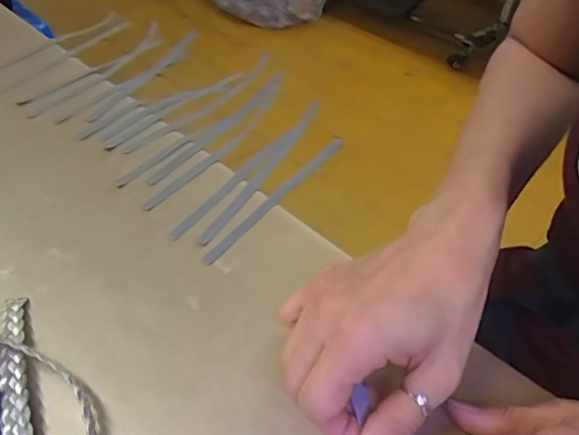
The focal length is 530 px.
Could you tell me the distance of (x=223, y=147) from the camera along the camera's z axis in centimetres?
42.1

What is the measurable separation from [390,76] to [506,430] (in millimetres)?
1698

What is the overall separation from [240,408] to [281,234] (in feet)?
0.413

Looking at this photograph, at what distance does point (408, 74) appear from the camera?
1.853 meters

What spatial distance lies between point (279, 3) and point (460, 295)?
2.060 meters

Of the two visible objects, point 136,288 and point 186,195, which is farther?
point 186,195

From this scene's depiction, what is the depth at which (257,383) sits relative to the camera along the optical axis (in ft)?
0.906

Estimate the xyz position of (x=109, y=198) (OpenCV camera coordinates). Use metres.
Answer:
(-0.130, -0.014, 0.376)

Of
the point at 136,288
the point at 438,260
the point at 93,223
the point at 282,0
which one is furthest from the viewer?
the point at 282,0

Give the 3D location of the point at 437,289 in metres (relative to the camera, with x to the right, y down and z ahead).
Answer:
(0.068, 0.033, 0.243)

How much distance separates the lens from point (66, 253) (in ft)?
1.097

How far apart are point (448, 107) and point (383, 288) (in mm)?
1666

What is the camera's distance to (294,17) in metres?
2.213

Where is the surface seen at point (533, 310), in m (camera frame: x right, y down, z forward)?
(0.160, 0.062, 0.351)

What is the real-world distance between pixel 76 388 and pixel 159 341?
5.4 centimetres

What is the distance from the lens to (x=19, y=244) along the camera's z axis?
1.121 feet

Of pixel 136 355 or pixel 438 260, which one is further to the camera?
pixel 136 355

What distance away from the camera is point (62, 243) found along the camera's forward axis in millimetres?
341

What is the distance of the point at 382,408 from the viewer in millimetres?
246

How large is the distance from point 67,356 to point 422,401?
18.7cm

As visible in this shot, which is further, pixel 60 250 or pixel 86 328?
pixel 60 250

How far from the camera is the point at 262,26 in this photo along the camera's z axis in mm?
2130

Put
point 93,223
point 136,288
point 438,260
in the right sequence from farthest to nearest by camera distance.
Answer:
point 93,223 > point 136,288 > point 438,260
